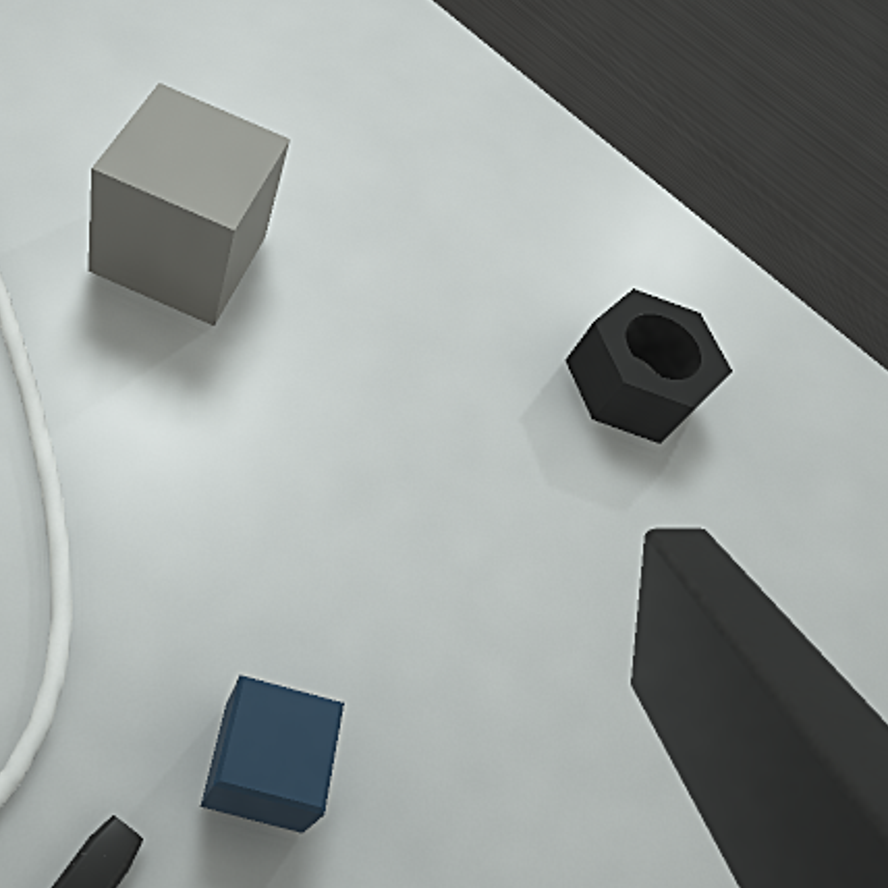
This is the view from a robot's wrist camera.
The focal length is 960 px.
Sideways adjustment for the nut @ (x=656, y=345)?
My estimate is 11.0 cm right.
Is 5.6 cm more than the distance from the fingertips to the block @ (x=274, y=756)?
no
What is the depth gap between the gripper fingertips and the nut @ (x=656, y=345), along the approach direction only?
18.7 cm along the approach axis.
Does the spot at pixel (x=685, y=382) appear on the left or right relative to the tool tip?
Right, as far as I can tell.
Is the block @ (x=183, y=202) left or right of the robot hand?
Pretty sure it's left.
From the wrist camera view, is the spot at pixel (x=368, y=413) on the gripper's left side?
no
